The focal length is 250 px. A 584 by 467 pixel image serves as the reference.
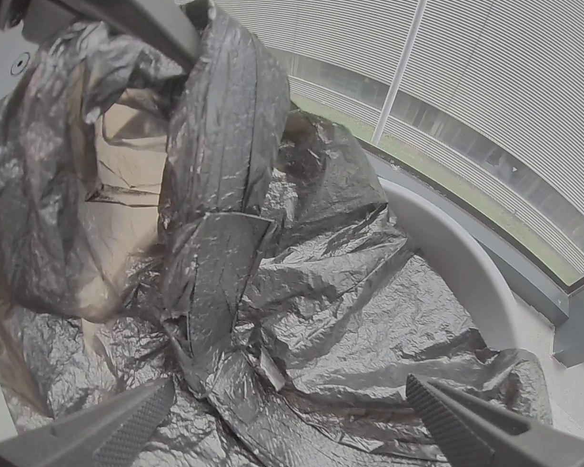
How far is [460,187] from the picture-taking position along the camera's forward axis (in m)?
0.48

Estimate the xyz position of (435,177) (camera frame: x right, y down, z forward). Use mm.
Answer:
(316, -127, 501)

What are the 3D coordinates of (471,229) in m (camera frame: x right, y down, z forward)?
(0.365, -0.015, 0.439)

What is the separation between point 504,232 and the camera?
0.44 metres

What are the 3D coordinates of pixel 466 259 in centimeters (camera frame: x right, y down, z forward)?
(11.9, 1.5, 14.8)

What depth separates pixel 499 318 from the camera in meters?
0.12

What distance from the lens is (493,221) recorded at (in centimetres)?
45.1

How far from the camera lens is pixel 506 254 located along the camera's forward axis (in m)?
0.41

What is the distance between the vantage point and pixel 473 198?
18.52 inches

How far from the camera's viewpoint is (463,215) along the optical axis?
0.46 metres

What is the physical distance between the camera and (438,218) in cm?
16.0

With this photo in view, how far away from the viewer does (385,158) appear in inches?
21.26
